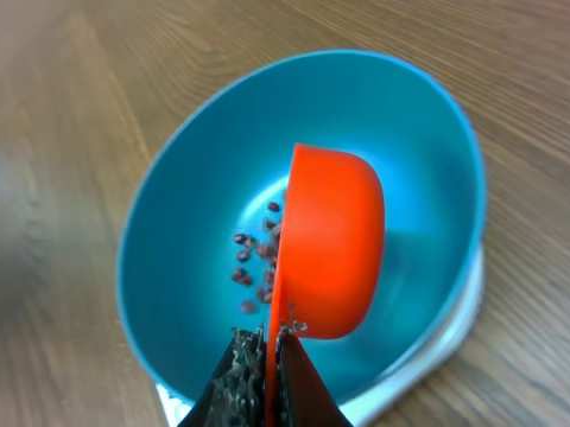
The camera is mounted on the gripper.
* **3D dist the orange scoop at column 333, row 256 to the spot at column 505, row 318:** 0.138 meters
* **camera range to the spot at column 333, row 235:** 0.108 meters
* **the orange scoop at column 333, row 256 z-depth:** 0.108 meters
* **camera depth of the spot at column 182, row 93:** 0.427 meters
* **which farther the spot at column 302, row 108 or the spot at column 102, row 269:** the spot at column 102, row 269
